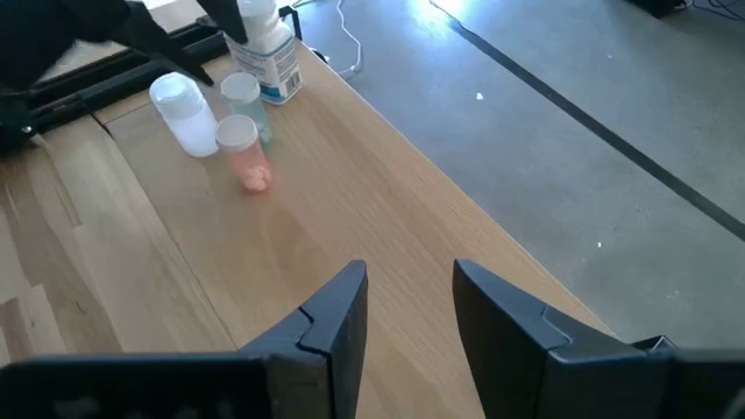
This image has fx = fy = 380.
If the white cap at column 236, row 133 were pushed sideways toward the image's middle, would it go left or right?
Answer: right
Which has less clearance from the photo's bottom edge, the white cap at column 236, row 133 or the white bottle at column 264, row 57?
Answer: the white cap
